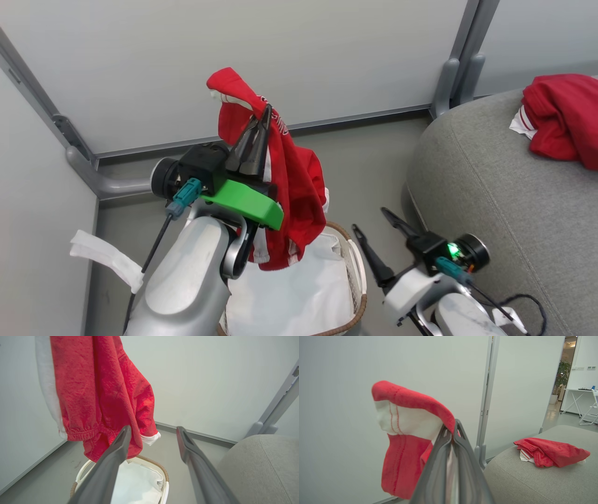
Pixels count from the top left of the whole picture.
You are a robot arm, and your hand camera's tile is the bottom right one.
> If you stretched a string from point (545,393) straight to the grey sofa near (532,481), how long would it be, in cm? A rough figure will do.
About 103 centimetres
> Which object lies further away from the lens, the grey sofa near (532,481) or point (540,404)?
Point (540,404)
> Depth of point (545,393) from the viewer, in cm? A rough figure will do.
About 108 centimetres
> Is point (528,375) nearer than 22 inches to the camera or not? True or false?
False
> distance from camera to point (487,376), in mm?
About 696 millimetres
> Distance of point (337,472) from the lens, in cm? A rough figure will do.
About 43 centimetres
